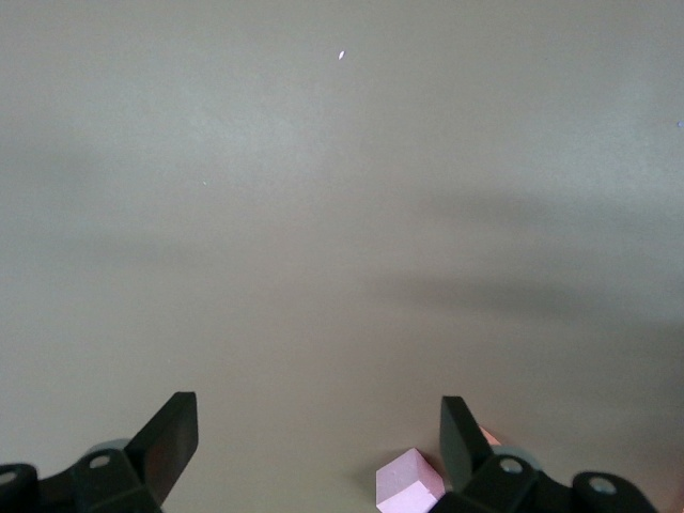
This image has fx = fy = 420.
[request] Gripper needs to go left or right to reach the pink block at (409, 486)?
[reply] Right.
[request] wrist view, how much up or down to line the jaws with the pink block at (409, 486)?
[reply] Down: 8.9 inches.
